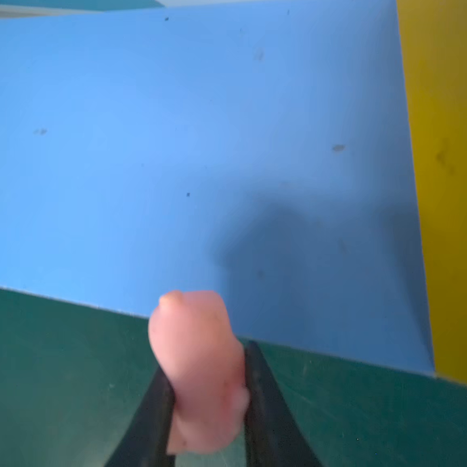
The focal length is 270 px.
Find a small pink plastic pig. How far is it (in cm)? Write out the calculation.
Pixel: (196, 346)
Opposite edges: (166, 376), (244, 363)
Span in the image = √((244 − 166)² + (376 − 363)²) = 79 px
True span ≈ 2.5 cm
Depth = focal length × true span ÷ span in the image = 270 × 2.5 ÷ 79 = 8.5 cm
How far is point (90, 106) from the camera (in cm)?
18.3
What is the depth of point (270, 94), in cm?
16.1
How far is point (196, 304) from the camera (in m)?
0.086
